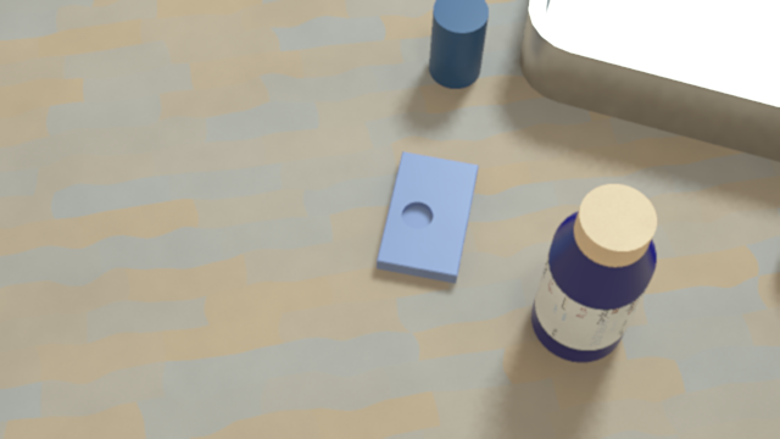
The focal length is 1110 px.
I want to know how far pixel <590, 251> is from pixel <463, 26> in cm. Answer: Approximately 15.6 centimeters.
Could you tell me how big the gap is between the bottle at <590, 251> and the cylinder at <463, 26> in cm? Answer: Approximately 11.8 centimeters.
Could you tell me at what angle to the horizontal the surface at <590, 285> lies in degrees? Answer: Approximately 66 deg.
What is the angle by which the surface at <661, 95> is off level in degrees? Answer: Approximately 90 deg.
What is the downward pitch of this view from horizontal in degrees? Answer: Approximately 61 deg.
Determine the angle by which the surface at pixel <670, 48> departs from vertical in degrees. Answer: Approximately 90 deg.
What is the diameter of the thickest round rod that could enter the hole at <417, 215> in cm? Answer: Approximately 1.5 centimeters.
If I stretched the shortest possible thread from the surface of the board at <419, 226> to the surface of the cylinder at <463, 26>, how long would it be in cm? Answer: Approximately 4.8 centimeters.
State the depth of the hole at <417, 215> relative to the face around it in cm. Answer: Approximately 0.4 centimeters.
